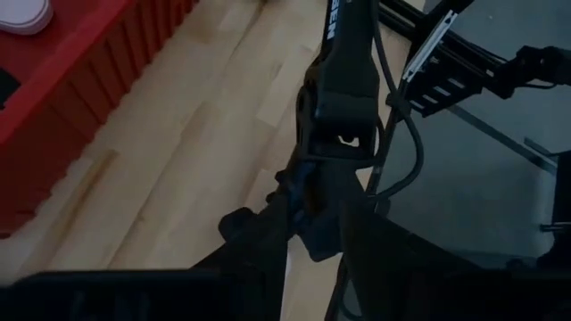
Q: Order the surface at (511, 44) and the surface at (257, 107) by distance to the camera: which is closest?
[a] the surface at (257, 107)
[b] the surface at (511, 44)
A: [a]
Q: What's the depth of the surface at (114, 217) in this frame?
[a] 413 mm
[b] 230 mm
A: [a]
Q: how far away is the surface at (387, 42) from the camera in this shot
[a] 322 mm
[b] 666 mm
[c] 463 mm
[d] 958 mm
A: [b]
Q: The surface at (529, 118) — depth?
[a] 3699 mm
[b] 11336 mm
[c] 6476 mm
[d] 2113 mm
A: [d]
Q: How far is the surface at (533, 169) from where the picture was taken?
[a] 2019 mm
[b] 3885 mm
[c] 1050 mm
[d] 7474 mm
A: [a]
